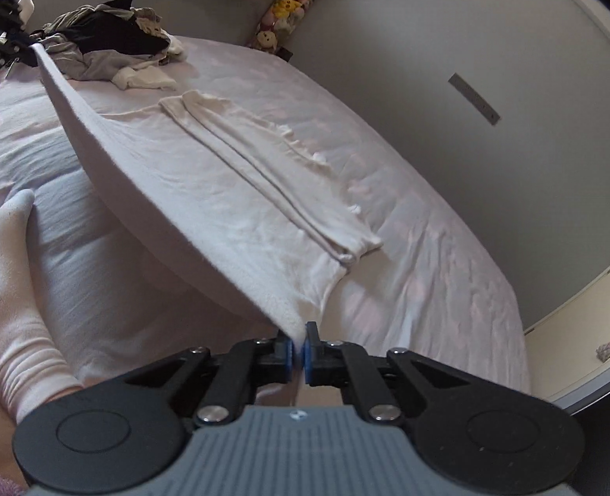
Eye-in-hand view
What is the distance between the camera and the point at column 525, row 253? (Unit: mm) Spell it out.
one thousand six hundred sixty-four millimetres
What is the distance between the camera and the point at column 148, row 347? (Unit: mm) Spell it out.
two hundred seventeen millimetres
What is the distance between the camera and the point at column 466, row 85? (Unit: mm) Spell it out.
one thousand four hundred ninety-one millimetres
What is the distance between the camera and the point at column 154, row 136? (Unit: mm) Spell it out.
three hundred eighty-two millimetres
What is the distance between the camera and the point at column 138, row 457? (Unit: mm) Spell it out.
thirty-seven millimetres
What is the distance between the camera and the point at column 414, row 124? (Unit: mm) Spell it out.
one thousand seven hundred sixty-one millimetres
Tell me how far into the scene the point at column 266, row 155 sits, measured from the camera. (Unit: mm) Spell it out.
five hundred twenty-one millimetres
